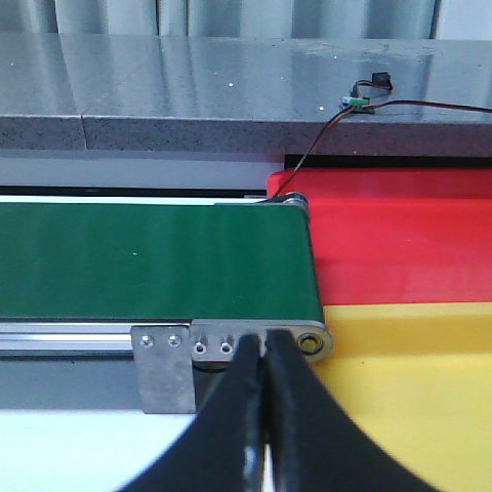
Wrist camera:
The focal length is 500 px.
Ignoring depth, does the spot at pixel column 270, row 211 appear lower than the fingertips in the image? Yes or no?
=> No.
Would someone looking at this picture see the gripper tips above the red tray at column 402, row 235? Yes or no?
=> No.
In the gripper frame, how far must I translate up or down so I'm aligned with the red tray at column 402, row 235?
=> The gripper's vertical error to the red tray at column 402, row 235, expressed in its own frame, is 11.2 centimeters down.
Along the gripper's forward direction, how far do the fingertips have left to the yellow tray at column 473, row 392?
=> 17.7 centimeters ahead.
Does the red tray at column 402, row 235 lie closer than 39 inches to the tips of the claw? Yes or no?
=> Yes
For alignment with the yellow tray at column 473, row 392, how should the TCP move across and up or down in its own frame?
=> Move the gripper 13.3 centimeters right and 14.1 centimeters down.
